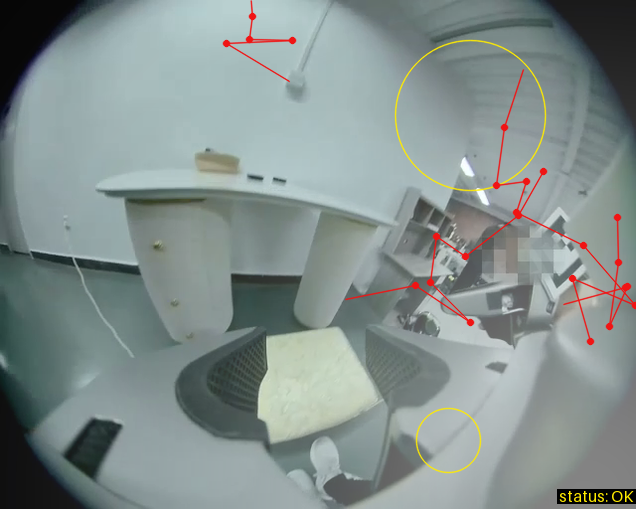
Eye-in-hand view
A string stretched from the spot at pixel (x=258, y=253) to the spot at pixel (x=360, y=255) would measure 67.8 centimetres.
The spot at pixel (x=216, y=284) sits 54.0 centimetres from the camera.
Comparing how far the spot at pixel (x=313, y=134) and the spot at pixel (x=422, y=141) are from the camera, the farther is the spot at pixel (x=422, y=141).
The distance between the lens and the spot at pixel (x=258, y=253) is 99.3 centimetres.
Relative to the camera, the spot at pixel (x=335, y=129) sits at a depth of 74.9 centimetres.
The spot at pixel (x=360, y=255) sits 67.8 centimetres from the camera.
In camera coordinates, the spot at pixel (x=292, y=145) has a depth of 73.5 centimetres.
